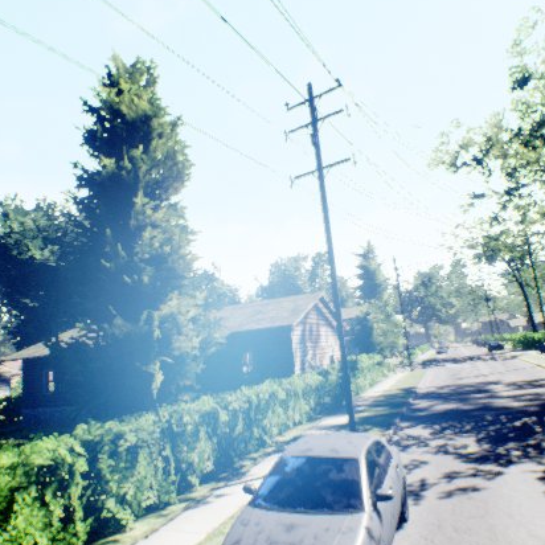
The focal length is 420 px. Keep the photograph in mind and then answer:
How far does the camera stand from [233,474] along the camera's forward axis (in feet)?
37.0

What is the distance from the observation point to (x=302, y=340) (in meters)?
23.7

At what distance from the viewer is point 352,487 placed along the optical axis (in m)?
5.76

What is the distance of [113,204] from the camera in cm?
2235

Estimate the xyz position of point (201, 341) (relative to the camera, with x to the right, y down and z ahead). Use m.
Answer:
(-3.56, 3.50, 21.10)

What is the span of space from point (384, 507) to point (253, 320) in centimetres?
1783

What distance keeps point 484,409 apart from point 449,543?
42.4ft

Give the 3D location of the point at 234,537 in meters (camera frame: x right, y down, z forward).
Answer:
(-0.47, 3.31, 5.23)

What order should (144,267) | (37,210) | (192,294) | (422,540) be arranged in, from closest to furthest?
(422,540), (144,267), (192,294), (37,210)

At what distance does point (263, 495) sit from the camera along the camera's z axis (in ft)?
19.8

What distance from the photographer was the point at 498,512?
752 cm

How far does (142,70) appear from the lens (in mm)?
24102

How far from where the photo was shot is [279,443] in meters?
15.0

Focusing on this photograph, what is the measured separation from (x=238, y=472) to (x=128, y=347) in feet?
31.0

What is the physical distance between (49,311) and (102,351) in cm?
3096

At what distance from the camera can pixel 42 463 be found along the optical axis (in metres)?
6.78

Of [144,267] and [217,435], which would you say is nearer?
[217,435]

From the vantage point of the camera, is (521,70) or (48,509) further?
(521,70)

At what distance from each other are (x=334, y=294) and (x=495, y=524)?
718 centimetres

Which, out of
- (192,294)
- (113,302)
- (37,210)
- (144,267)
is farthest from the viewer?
(37,210)

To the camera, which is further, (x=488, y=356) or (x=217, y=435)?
(x=488, y=356)

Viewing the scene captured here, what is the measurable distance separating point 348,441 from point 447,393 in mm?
19551

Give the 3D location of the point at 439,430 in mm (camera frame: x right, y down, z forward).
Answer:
(5790, 5500, 14664)
